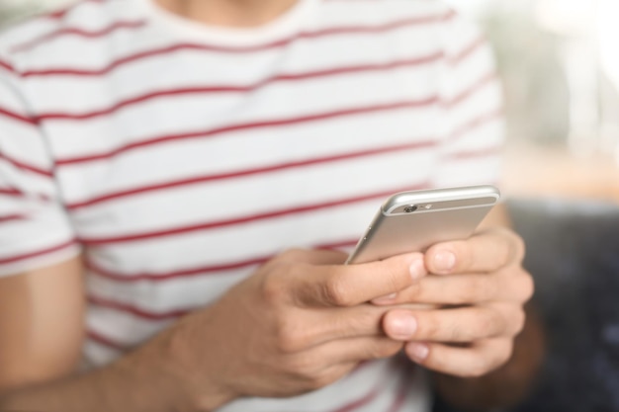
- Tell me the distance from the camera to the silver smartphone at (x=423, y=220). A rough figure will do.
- 56 centimetres
